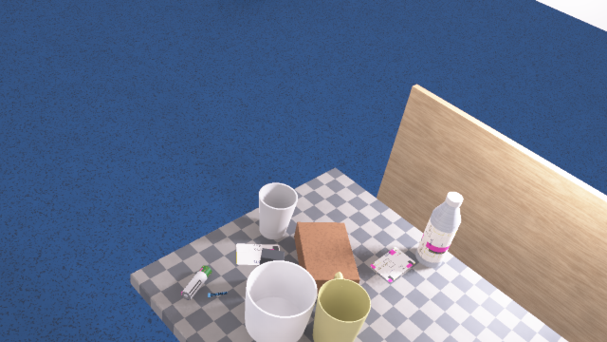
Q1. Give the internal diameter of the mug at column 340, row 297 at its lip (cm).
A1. ~9 cm

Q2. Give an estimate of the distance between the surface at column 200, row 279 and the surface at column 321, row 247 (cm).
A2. ~24 cm

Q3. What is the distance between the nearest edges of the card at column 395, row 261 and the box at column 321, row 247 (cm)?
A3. ~5 cm

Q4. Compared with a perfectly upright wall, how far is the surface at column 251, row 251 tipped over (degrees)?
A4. ~90 degrees

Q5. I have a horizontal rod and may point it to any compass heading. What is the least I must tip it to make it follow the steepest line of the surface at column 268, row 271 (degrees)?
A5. ~88 degrees

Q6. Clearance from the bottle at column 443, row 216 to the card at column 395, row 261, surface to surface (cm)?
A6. ~1 cm

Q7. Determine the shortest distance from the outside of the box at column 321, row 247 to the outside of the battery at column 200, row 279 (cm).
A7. ~17 cm

